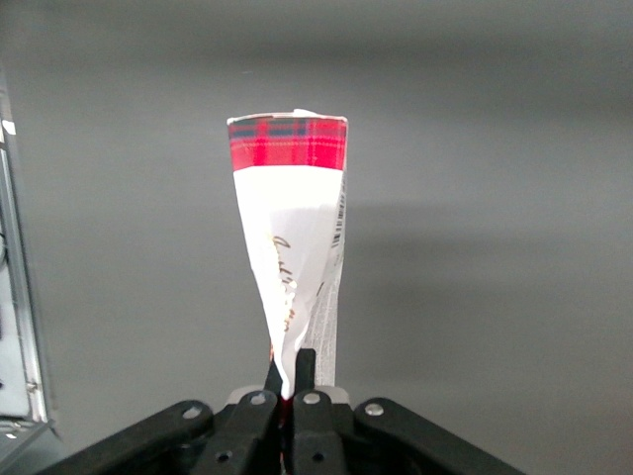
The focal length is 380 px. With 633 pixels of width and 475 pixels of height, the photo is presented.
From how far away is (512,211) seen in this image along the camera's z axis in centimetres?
51.4

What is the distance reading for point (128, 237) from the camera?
21.87 inches

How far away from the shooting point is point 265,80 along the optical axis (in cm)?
50.4

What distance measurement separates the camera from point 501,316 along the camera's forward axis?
54.1 centimetres

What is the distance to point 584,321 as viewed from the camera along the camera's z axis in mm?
535

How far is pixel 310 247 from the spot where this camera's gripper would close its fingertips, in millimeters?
59

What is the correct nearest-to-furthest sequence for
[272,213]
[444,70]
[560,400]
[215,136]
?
[272,213]
[444,70]
[215,136]
[560,400]

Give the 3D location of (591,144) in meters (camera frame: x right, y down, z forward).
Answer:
(0.353, -0.126, 0.493)

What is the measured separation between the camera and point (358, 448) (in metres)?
0.11

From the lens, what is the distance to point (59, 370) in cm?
60.5

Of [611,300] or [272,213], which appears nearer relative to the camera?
[272,213]

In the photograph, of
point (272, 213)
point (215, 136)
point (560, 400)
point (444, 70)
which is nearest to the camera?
point (272, 213)

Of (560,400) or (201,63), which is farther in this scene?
(560,400)

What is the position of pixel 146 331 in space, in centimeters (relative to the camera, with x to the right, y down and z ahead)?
(-26.3, 13.4, 58.2)

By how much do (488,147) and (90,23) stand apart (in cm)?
54.9

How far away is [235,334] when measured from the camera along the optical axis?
573mm

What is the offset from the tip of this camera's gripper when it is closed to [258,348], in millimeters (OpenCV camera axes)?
(-79, 107, 411)

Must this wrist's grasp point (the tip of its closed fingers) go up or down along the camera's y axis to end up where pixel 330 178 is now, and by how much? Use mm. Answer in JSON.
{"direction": "up", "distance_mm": 75}

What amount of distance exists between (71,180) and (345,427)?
1.918 ft

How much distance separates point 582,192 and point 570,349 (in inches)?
8.79

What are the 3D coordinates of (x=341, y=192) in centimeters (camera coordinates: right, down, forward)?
(0.8, -1.8, 14.0)

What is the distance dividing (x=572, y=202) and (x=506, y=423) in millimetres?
334

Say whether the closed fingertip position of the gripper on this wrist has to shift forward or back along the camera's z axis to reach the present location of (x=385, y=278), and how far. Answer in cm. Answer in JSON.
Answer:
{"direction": "forward", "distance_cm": 37.9}

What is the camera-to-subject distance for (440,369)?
0.56m

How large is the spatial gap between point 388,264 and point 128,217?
37.8cm

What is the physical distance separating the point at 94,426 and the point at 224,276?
34.3cm
